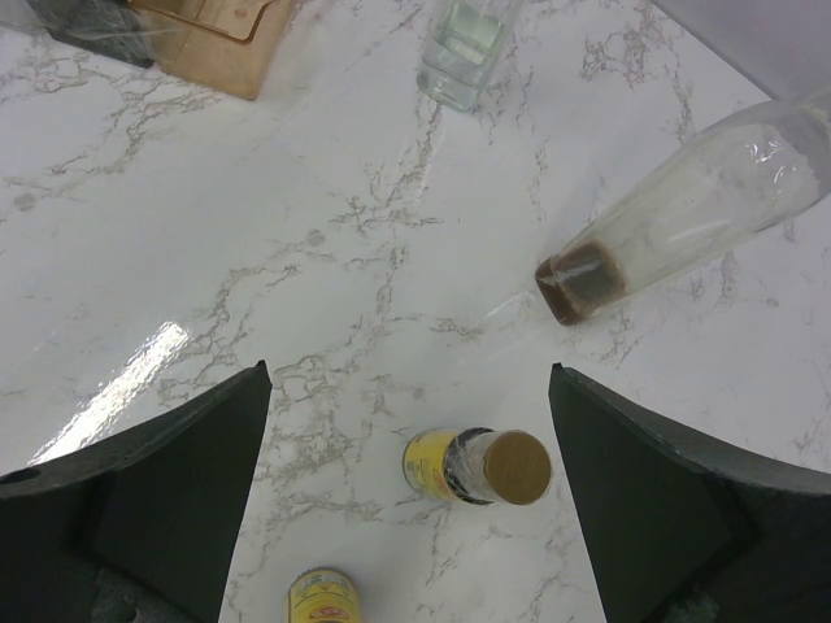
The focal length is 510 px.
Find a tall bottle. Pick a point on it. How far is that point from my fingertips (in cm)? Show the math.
Where the fingertips would meet: at (406, 383), depth ~ 14.9 cm
Tall bottle: at (757, 168), depth ~ 21.3 cm
Forward = object depth - fingertip depth = 21.3 - 14.9 = 6.4 cm
Right of the fingertips ~ 14.8 cm
Down from the fingertips ~ -8.2 cm
Distance = sqrt(forward**2 + right**2 + down**2) = sqrt(6.4**2 + 14.8**2 + (-8.2)**2) = 18.1 cm
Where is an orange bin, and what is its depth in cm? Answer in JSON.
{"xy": [217, 44], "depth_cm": 34.7}
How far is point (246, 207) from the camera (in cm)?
36.7
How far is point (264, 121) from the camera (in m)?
0.388
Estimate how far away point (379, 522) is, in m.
0.328
